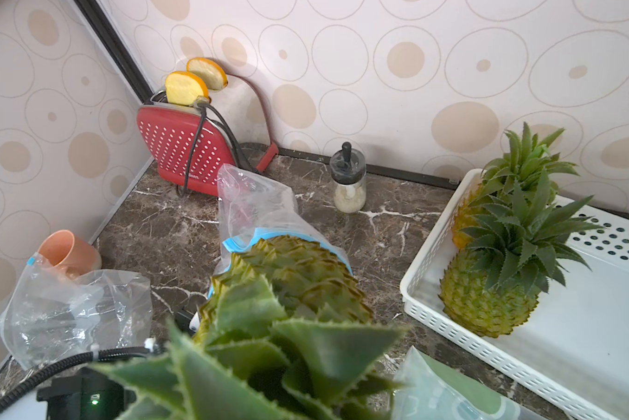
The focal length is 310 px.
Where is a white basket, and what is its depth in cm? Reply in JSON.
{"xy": [615, 347], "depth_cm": 43.1}
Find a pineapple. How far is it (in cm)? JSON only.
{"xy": [498, 275], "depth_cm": 34.5}
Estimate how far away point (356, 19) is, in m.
0.491
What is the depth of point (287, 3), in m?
0.517
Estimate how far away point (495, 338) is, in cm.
46.9
